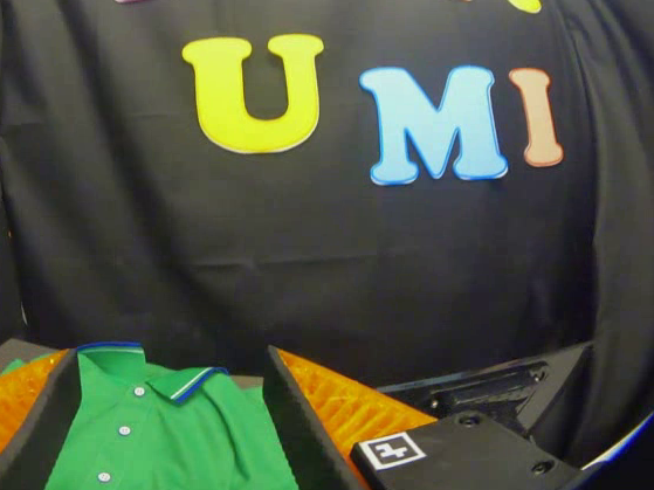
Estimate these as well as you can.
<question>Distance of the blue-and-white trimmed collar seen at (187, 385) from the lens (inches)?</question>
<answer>~11.0 in</answer>
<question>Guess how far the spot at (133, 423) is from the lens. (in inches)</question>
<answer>~9.6 in</answer>
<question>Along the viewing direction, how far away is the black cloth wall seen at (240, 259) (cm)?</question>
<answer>~88.2 cm</answer>
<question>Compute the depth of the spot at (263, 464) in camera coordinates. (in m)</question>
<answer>~0.237 m</answer>
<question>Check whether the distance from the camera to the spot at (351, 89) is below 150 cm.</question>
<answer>yep</answer>
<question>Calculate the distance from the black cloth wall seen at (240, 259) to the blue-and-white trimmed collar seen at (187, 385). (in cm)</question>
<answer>~61.7 cm</answer>
